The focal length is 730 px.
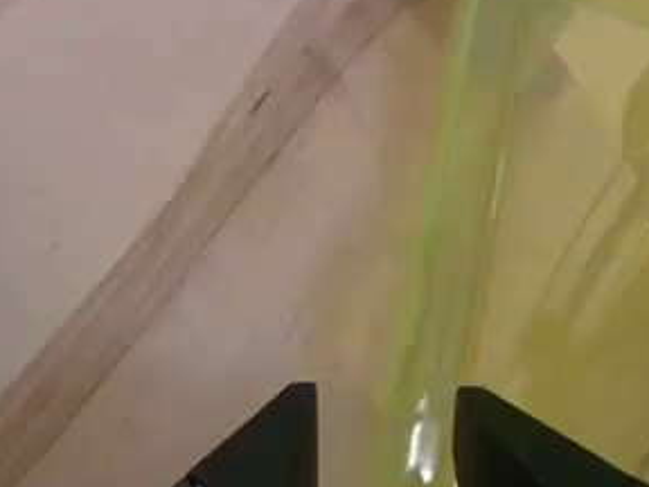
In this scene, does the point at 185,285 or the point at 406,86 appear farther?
the point at 406,86

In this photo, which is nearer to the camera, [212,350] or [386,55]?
[212,350]

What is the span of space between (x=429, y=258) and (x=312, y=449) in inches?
3.14

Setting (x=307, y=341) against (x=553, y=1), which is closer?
(x=307, y=341)

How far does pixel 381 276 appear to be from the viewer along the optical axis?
15.7 centimetres

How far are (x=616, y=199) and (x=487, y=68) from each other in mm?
45

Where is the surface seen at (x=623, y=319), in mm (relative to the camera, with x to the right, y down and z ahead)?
(72, 18, 176)

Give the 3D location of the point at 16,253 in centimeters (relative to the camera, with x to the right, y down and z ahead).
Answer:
(-5.4, 0.2, 12.9)

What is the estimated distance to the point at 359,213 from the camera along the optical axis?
0.513 ft

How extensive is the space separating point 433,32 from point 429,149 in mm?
27

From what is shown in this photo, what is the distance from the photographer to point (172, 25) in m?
0.145

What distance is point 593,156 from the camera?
0.180m

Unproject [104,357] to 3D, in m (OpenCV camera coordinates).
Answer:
(-0.040, 0.021, 0.132)

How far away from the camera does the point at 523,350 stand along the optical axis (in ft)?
0.544

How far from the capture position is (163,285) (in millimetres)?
138

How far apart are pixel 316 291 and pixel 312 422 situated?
0.191ft

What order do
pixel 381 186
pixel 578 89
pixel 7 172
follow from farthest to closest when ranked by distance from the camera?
1. pixel 578 89
2. pixel 381 186
3. pixel 7 172

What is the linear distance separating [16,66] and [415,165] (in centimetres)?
8.3

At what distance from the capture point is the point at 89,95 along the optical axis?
137 millimetres

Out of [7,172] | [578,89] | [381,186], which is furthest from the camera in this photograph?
[578,89]

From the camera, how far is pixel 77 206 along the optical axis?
134mm

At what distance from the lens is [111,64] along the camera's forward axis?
139 mm

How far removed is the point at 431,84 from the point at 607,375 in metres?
0.080
